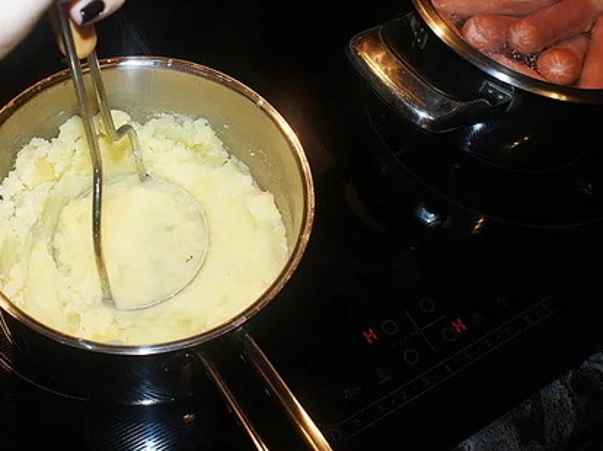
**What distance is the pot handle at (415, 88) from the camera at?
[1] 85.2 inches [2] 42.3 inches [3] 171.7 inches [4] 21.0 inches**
4

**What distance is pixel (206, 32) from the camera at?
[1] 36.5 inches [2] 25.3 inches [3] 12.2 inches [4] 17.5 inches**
2

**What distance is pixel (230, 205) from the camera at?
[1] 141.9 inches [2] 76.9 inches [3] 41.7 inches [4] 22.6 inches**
4

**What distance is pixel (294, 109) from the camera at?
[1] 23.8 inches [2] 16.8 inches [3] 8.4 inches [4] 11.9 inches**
1

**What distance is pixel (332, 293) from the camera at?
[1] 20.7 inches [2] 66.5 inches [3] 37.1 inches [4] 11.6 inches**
1

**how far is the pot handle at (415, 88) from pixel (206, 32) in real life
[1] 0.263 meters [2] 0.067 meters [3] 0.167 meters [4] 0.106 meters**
3

